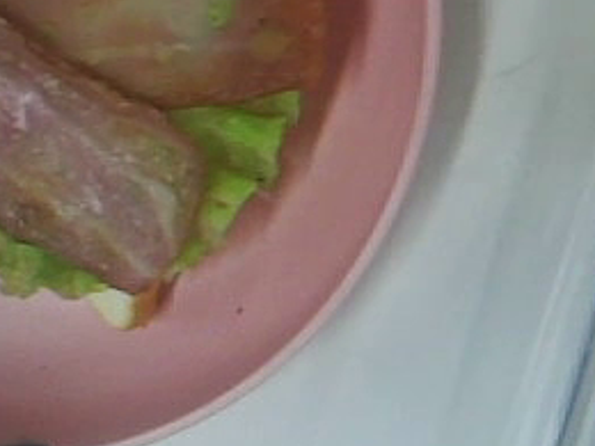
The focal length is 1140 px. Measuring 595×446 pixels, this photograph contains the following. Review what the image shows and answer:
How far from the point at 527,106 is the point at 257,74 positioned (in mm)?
74

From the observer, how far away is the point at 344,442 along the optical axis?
0.30m

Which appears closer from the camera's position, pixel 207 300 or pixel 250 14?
pixel 250 14

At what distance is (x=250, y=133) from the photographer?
27.0 cm

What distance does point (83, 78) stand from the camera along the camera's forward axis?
271mm

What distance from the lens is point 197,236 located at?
0.903 feet

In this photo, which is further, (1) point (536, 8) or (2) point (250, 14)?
(1) point (536, 8)

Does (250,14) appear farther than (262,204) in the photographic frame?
No

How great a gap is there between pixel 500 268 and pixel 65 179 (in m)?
0.11

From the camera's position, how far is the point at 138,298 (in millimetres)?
284

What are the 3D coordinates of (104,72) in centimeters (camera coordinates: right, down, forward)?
(-4.6, -3.6, 27.3)

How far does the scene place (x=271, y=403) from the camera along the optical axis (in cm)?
30.6

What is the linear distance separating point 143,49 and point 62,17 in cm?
2.0

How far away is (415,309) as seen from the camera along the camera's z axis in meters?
0.30

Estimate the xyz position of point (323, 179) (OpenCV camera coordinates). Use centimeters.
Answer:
(0.7, -1.1, 28.8)

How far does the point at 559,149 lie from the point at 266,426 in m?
0.11

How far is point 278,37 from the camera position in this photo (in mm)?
262

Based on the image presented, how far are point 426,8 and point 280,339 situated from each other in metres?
0.09

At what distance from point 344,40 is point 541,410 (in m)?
0.11

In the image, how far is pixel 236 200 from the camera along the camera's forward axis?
10.62 inches

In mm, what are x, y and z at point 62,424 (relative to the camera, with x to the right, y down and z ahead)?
(-58, 50, 290)
